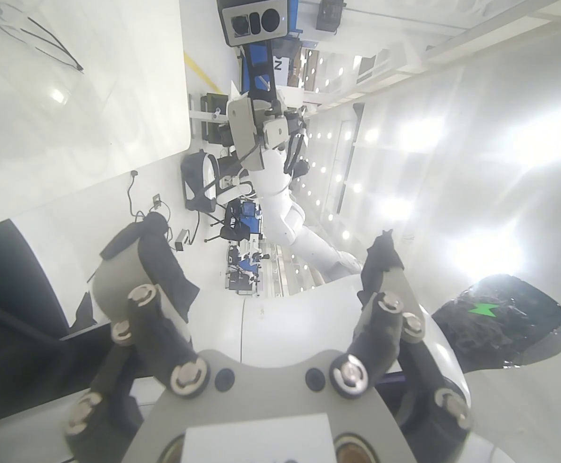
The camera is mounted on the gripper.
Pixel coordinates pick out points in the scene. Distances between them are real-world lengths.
distance the spot at pixel (27, 107) to the spot at pixel (479, 462) ... 69 cm
the spot at pixel (196, 231) or the spot at pixel (154, 203) farther away ... the spot at pixel (196, 231)
true distance the spot at pixel (491, 461) to the spot at pixel (125, 367) ... 48 cm
camera depth of the spot at pixel (125, 367) ... 7 cm
3D dist the spot at pixel (154, 203) to the spot at pixel (49, 117) ... 164 cm
